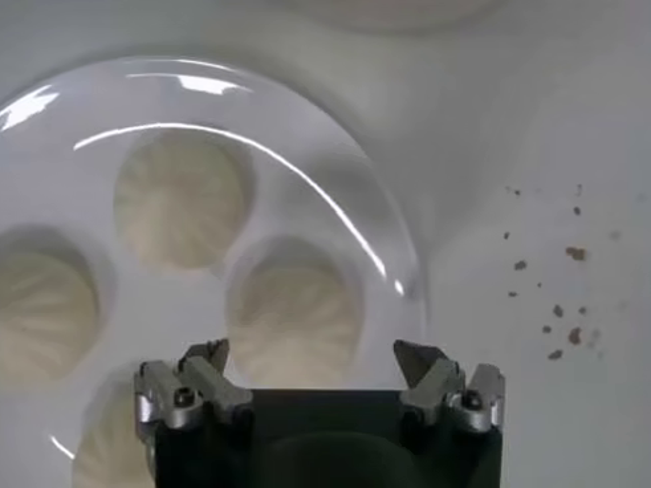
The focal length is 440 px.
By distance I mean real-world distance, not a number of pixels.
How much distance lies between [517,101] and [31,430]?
391 mm

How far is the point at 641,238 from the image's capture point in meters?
0.32

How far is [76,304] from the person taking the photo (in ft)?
0.77

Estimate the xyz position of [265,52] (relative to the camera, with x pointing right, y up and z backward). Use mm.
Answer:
(-42, 132, -297)

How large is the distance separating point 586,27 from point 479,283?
20.5 centimetres

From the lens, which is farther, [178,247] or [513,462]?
[513,462]

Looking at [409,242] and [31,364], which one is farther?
[409,242]

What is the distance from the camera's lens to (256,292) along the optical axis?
27.9 centimetres

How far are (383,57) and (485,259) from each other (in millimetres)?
157

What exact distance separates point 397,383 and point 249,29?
25.8 centimetres

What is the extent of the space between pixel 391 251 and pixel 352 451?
0.17 meters

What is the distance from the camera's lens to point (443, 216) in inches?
12.01

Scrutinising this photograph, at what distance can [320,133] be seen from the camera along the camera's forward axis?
0.27 m

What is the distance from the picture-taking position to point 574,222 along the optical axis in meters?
0.32

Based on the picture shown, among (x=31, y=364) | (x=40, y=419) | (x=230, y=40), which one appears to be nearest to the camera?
(x=31, y=364)

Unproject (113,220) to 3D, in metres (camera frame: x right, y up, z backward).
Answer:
(-0.137, 0.015, -0.269)

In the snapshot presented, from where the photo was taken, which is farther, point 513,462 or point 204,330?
point 513,462

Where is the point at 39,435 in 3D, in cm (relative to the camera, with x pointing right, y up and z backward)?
(-17.8, -11.9, -25.4)

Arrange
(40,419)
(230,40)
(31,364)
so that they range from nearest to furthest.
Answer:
(31,364), (40,419), (230,40)

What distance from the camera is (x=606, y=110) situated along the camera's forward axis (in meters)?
0.33

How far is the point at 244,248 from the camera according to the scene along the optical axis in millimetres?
279

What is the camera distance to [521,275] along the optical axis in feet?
1.01

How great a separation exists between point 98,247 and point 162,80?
113 millimetres
